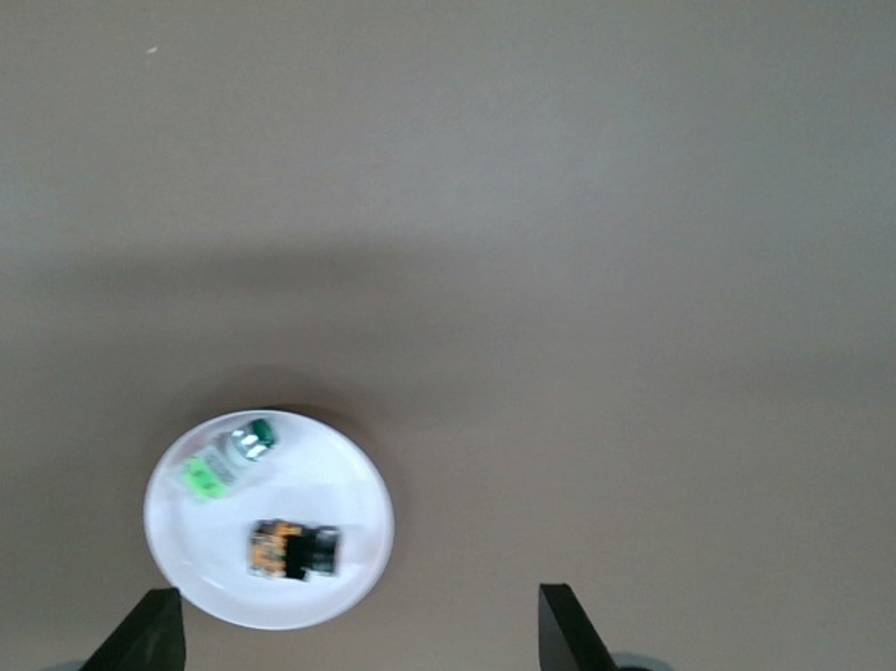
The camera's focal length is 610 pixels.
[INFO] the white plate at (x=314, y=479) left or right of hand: left
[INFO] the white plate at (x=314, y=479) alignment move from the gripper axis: 2 in left / 2 in down
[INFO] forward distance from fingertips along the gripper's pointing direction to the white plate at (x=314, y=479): 12 in
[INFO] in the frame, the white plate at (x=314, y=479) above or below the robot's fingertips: above
